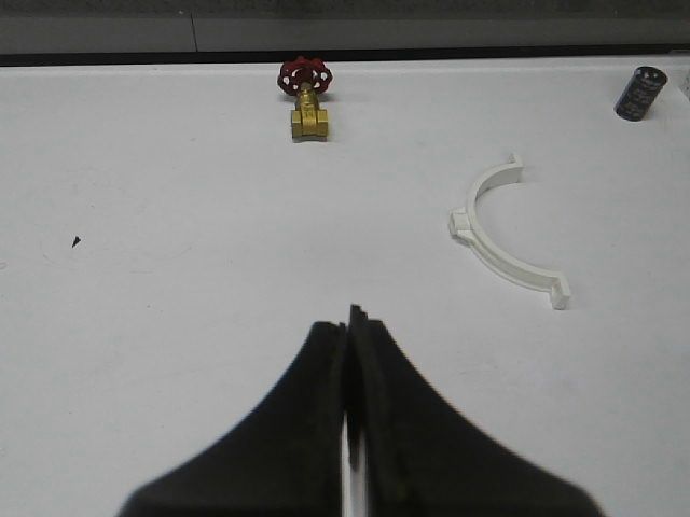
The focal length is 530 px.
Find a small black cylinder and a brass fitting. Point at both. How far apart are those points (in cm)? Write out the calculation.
Small black cylinder: at (648, 80), depth ≈ 50.7 cm
Brass fitting: at (309, 121), depth ≈ 48.1 cm
Offset across the image ≈ 32.4 cm
Depth offset = 50.7 - 48.1 = 2.6 cm
Straight-line distance = sqrt(offset across the image^2 + depth offset^2) = sqrt(32.4^2 + 2.6^2) = 32.5 cm
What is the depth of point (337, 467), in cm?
7.0
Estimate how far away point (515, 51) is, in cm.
60.1
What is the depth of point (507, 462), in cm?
6.8
